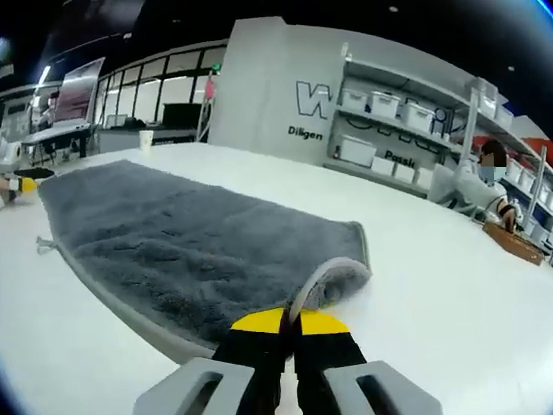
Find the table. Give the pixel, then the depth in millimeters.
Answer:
(432, 294), 216 millimeters

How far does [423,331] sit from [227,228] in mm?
279

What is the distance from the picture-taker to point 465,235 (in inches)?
19.70

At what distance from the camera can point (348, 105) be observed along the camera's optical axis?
195.7 centimetres

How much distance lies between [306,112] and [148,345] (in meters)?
2.818

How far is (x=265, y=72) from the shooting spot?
242.8 cm

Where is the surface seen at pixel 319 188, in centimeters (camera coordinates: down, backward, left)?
(-5.8, -63.1, -13.0)

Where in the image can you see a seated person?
[472, 189]

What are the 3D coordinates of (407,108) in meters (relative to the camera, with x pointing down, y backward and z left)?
(-1.001, -1.648, -1.292)

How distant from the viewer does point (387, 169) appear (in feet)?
6.611

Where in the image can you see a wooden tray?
(518, 244)

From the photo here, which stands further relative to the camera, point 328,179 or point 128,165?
point 328,179

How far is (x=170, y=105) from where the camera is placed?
348.8cm

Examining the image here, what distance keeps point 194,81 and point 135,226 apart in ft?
13.984

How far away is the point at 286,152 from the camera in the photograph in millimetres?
2786

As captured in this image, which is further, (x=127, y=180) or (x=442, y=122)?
(x=442, y=122)

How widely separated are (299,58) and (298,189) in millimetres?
2632

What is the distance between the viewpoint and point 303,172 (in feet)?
2.730

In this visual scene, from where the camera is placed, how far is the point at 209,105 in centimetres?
258.8

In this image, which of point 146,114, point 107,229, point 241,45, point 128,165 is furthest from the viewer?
point 146,114
